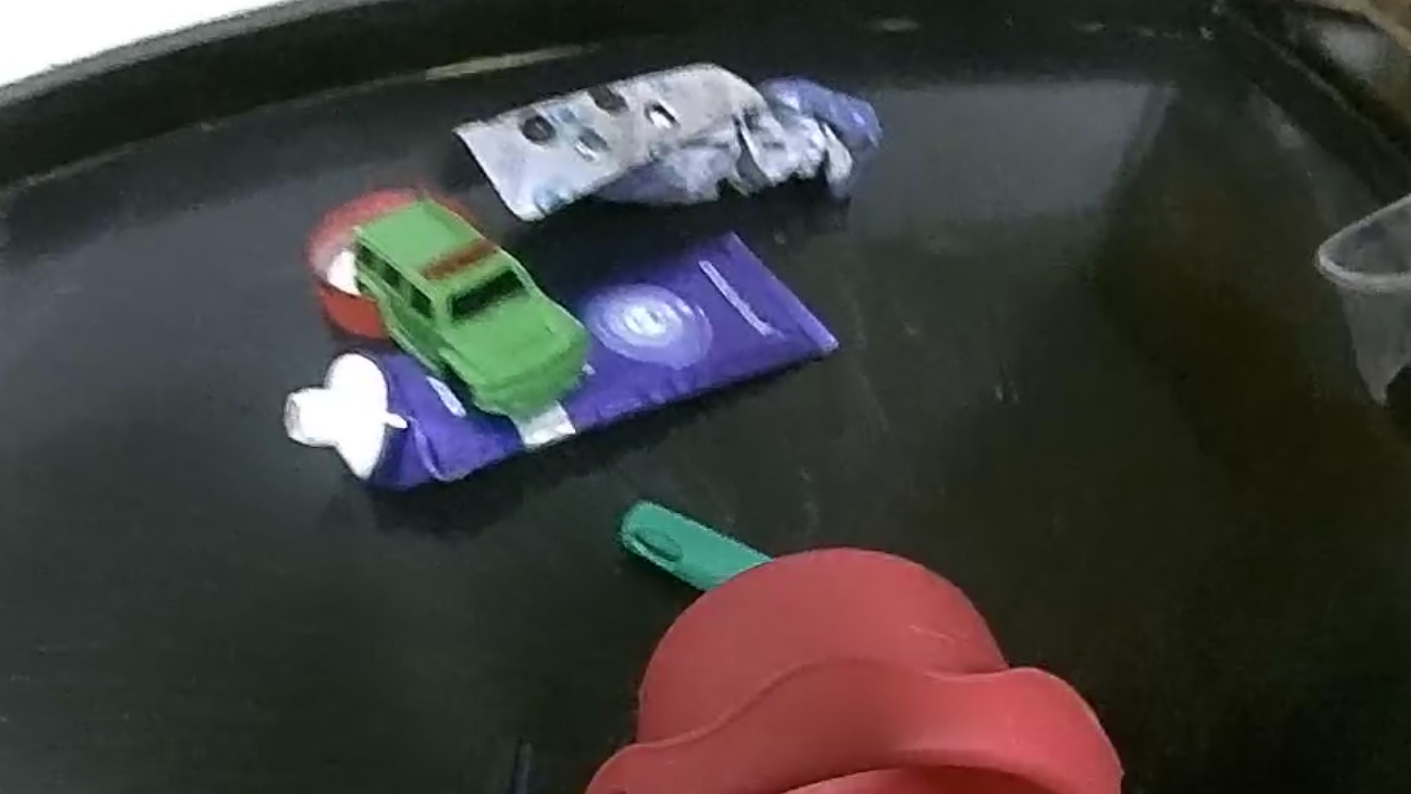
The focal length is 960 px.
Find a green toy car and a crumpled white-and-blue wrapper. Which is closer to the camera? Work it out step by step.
Green toy car: at (469, 304), depth ≈ 23.3 cm
Crumpled white-and-blue wrapper: at (670, 141), depth ≈ 26.8 cm
Depths: 23.3 < 26.8
Closer: green toy car
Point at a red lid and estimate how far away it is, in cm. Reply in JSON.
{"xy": [334, 265], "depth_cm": 26.1}
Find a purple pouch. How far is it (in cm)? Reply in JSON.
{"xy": [608, 366], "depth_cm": 24.7}
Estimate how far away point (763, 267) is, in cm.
28.2
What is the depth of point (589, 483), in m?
0.24
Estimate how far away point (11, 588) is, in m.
0.22
